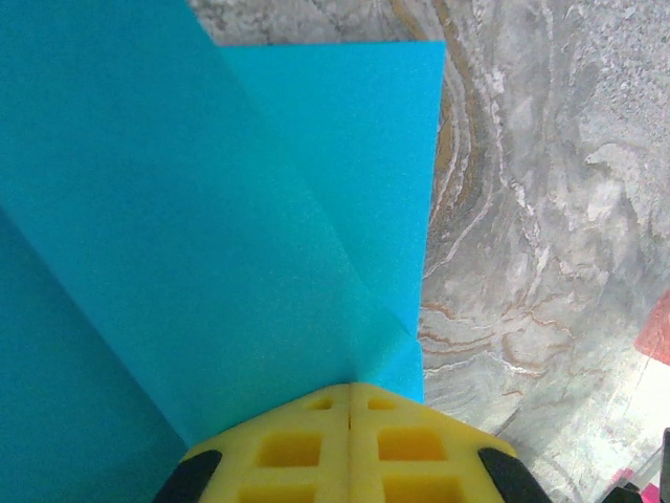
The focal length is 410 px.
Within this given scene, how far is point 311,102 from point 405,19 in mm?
24

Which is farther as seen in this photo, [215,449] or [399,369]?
[399,369]

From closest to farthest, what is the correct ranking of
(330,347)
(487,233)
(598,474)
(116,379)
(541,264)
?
1. (116,379)
2. (330,347)
3. (487,233)
4. (541,264)
5. (598,474)

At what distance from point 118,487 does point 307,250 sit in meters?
0.049

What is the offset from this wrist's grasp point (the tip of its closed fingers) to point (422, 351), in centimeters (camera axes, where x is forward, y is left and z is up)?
(1.3, -2.0, 0.9)

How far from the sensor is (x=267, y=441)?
0.226ft

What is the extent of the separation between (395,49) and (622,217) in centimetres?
13.8

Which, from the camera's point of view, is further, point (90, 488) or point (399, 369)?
point (399, 369)

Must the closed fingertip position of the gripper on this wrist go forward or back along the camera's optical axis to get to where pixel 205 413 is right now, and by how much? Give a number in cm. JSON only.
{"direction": "back", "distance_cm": 2.4}

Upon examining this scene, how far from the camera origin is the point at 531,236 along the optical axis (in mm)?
121

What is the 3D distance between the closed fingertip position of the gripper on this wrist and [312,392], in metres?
0.013

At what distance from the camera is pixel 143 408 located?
0.063 meters

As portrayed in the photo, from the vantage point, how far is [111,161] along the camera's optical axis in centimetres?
4.9

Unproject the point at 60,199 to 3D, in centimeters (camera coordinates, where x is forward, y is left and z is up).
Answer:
(4.8, 3.3, 0.6)

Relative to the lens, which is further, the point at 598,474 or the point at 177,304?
the point at 598,474

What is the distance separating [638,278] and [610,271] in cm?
4.2

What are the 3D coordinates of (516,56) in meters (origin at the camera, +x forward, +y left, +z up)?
(0.089, -0.039, 0.043)

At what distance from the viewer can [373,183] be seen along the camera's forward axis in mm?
75

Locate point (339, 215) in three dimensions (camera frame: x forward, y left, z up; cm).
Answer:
(7.3, 0.0, 0.6)

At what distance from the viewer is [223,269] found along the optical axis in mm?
63

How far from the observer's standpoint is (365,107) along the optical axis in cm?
6.8

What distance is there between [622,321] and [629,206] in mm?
78

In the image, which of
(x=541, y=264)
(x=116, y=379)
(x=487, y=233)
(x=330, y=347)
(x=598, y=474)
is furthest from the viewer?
(x=598, y=474)

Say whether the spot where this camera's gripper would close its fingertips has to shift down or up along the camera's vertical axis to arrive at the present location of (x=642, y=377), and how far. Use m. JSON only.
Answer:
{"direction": "down", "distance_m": 0.053}

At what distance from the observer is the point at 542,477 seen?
22.0 centimetres

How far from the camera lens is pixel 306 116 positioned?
0.062m

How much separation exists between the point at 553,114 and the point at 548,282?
2.30 inches
